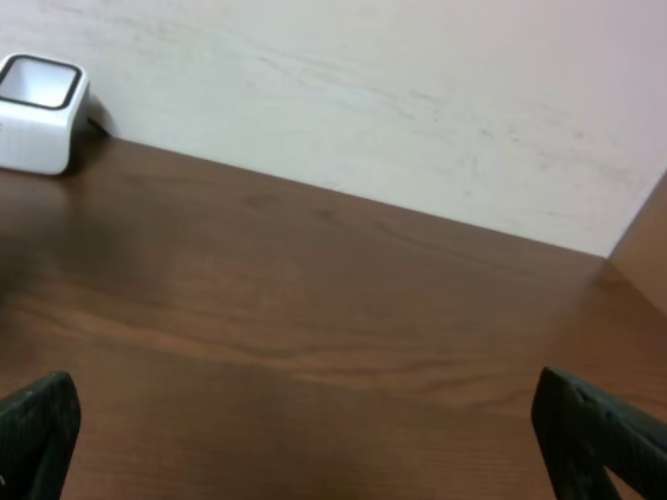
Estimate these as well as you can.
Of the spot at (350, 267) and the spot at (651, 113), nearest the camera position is the spot at (350, 267).
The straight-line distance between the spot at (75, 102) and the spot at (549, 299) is 56.4 cm.
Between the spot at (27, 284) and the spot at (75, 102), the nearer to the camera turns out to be the spot at (27, 284).
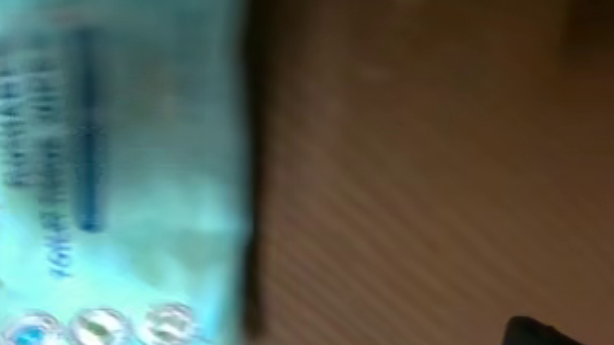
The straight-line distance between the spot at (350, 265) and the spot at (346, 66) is 5.4 cm.
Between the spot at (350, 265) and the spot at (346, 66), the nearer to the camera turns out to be the spot at (346, 66).
